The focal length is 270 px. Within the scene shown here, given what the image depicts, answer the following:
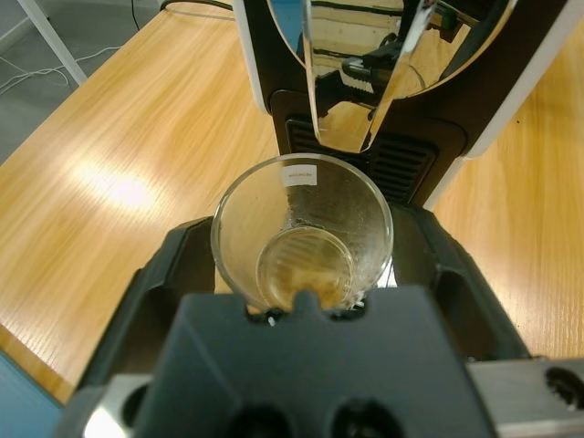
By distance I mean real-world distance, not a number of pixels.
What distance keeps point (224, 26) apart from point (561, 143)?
42.4 centimetres

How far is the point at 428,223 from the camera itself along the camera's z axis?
96 millimetres

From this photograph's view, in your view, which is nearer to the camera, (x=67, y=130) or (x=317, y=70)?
(x=317, y=70)

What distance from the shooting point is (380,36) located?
0.06 metres

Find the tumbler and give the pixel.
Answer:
(303, 239)

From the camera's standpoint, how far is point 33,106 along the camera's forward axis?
1515mm

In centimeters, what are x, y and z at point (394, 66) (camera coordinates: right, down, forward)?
(2.3, -4.1, 6.5)

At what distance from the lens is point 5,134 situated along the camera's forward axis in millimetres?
1429

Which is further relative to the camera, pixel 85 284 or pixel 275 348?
pixel 85 284

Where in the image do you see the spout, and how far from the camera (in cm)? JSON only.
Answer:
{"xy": [356, 68], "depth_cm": 6.8}

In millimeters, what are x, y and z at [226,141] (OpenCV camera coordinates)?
(-73, -97, 277)

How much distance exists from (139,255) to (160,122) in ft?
0.52

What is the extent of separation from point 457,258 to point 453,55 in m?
0.06

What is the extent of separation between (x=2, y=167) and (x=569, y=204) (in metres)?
0.55

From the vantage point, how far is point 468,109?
96mm

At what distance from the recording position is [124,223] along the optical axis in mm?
240

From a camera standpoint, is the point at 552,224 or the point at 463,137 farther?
the point at 552,224

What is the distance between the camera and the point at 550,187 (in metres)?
0.23

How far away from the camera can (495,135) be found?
0.335 ft
